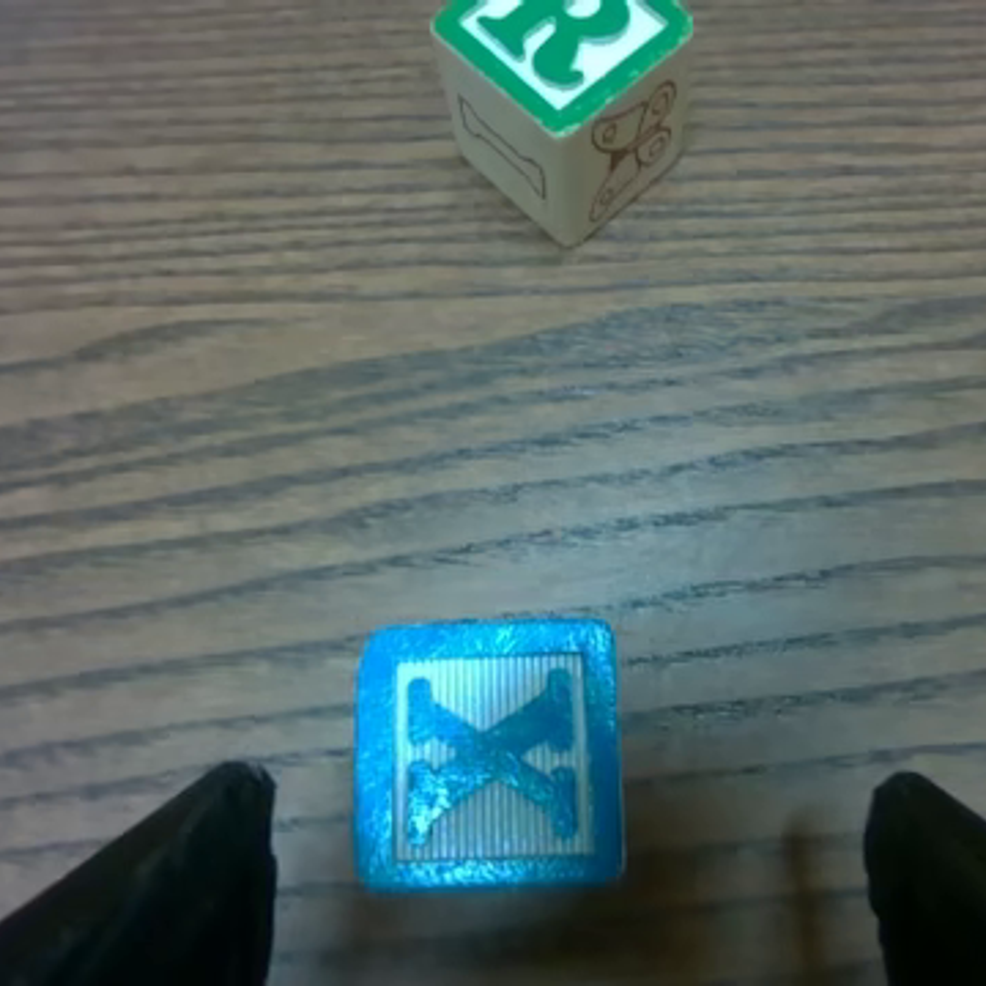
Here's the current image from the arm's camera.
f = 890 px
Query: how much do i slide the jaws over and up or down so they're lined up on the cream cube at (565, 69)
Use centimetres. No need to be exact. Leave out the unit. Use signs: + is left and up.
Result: 0, 7
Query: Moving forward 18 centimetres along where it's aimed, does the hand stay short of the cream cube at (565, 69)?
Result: no
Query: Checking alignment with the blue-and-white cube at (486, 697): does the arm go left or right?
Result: left
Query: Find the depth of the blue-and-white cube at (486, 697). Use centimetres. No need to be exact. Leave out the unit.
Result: 10
